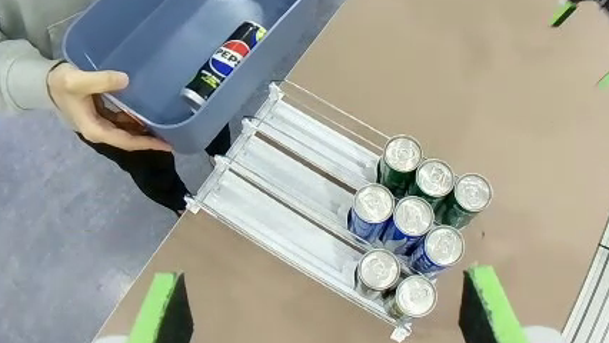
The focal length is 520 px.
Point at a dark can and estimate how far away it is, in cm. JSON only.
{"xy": [243, 40], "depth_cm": 61.1}
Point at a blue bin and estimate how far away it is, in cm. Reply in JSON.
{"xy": [157, 23], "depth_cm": 64.1}
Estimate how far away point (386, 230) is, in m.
0.678
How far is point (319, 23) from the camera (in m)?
2.032
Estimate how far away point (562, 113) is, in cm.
85.1
